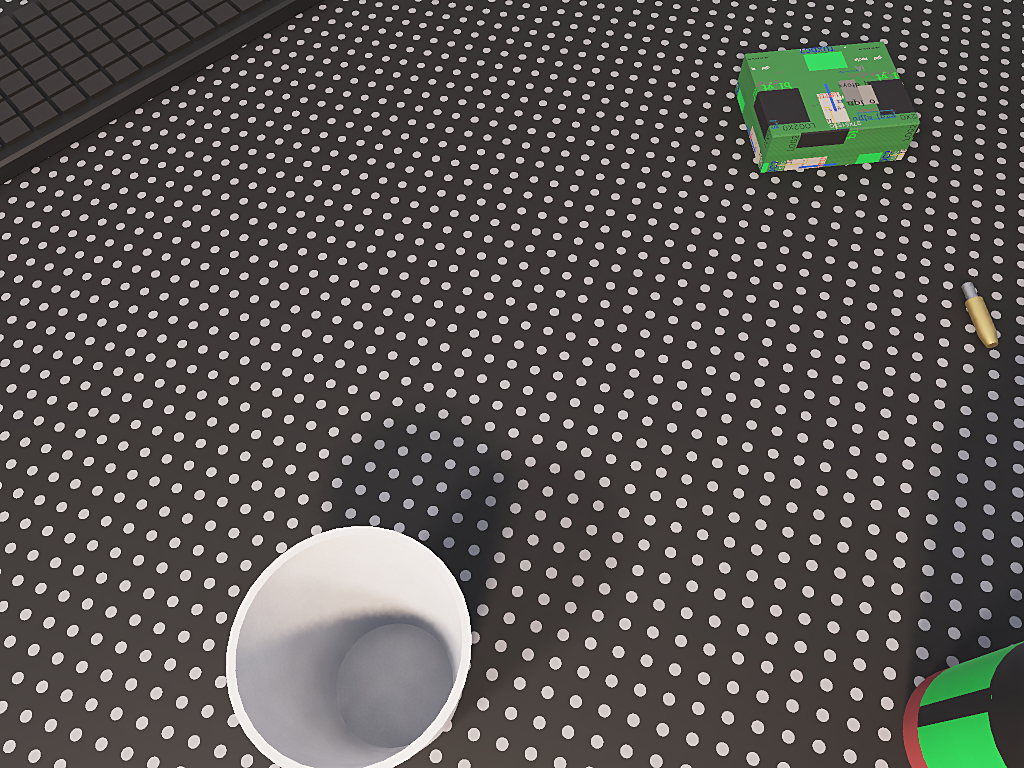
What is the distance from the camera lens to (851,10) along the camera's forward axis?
53.8 centimetres

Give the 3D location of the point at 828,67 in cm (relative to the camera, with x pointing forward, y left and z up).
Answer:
(47.2, -18.7, 18.7)

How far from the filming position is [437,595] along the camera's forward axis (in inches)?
11.67

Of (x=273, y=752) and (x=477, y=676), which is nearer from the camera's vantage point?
(x=273, y=752)

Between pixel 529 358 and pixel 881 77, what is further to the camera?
pixel 881 77

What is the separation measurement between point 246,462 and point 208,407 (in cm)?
4.0

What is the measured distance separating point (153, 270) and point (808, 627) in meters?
0.390

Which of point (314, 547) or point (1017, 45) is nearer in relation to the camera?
point (314, 547)

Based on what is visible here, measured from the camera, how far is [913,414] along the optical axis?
397 mm

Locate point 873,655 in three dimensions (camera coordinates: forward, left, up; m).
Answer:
(0.344, -0.156, -0.117)

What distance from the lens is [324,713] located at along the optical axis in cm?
31.9

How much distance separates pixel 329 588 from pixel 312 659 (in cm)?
3.6

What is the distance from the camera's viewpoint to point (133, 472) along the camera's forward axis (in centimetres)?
39.7

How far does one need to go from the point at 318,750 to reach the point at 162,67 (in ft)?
1.434

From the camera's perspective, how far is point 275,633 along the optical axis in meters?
0.288

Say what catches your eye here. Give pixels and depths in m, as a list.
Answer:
- box (825, 107): 0.457 m

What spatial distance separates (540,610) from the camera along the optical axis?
35.8cm

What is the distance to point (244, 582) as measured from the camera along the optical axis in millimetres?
369
